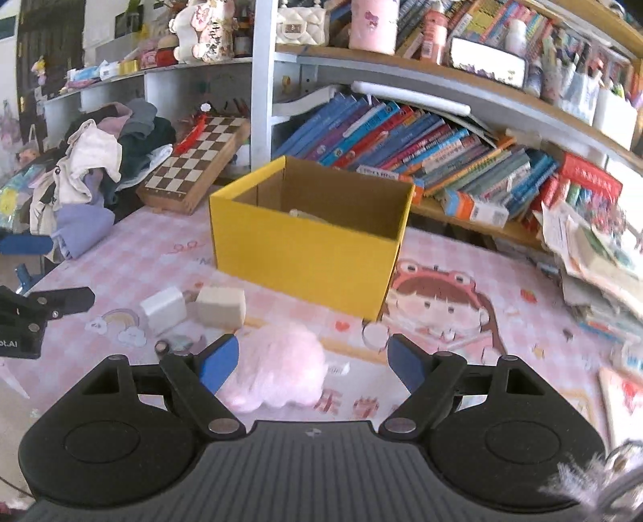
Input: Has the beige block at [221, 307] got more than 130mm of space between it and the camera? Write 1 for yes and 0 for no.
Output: 1
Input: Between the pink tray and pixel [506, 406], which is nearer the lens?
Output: This photo doesn't show any pink tray.
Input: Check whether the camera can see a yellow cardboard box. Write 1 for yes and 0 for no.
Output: 1
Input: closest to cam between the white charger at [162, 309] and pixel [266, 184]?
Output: The white charger at [162, 309].
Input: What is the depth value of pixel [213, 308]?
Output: Around 324mm.
